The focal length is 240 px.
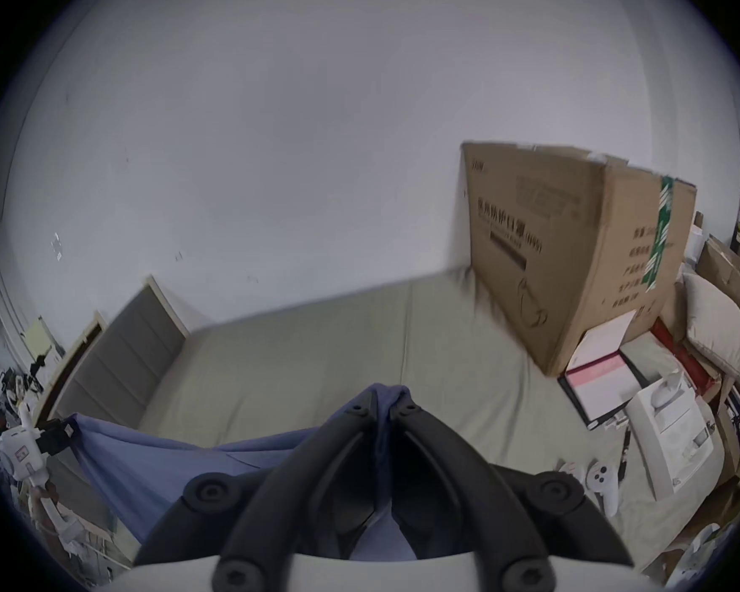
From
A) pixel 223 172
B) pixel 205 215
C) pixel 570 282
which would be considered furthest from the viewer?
pixel 205 215

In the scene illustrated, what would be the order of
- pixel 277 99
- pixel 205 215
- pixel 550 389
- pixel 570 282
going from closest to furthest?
pixel 570 282
pixel 550 389
pixel 277 99
pixel 205 215

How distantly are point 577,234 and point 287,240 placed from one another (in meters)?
0.899

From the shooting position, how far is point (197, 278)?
93.9 centimetres

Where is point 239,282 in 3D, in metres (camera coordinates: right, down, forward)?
(-0.577, -0.060, 0.966)

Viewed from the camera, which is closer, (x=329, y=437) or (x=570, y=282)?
(x=329, y=437)

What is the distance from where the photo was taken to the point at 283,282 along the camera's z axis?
0.979 meters

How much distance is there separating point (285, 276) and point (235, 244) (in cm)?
25.3

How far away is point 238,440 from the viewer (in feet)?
1.716

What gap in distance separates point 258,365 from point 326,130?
829 mm

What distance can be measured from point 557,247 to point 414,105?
2.067ft

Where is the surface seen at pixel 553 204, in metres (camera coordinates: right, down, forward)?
(0.359, -0.181, 0.358)

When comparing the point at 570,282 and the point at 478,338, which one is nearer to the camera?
the point at 570,282

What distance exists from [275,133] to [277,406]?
863 mm

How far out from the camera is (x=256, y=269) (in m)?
0.939

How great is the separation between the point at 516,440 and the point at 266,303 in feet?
3.458

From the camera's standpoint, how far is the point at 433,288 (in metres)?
0.888

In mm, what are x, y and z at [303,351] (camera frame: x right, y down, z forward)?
(-224, 185, 770)

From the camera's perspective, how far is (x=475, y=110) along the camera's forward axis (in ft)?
2.026

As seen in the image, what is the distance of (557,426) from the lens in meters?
0.364

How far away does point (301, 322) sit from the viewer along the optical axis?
2.992 ft

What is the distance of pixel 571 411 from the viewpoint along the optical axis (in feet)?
1.226
